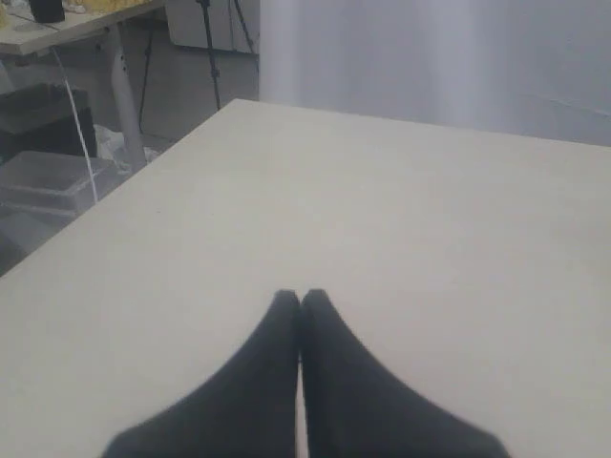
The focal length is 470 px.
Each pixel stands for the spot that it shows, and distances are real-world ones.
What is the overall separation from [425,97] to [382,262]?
560mm

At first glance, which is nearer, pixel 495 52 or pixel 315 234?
pixel 315 234

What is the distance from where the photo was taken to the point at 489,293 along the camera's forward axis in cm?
37.8

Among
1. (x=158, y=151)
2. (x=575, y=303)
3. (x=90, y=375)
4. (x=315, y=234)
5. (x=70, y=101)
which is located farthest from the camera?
(x=158, y=151)

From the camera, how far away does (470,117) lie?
88.0 cm

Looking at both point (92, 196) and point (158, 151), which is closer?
point (92, 196)

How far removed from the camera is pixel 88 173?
4.543ft

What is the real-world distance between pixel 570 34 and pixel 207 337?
0.754 meters

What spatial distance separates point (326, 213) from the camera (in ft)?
1.556

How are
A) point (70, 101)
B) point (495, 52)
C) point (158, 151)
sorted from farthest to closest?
1. point (158, 151)
2. point (70, 101)
3. point (495, 52)

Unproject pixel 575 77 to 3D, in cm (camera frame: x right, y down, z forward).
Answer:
(45.1, -21.6, 78.9)

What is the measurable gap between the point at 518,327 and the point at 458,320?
0.042 meters

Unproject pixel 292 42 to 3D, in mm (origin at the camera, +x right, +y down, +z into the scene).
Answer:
(-21, -310, 883)

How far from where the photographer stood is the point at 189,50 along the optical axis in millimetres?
3520

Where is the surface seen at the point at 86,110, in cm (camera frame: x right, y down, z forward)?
(-76.6, -34.4, 167.0)

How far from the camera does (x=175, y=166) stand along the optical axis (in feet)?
1.823

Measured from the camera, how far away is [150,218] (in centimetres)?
46.6

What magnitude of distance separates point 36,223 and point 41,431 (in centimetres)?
120.3

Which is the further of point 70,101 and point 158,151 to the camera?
point 158,151

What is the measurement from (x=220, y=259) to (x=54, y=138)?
1.453 m

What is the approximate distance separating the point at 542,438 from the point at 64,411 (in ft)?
0.952

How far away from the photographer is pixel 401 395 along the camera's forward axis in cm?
6.9

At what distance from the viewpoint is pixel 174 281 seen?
1.281ft
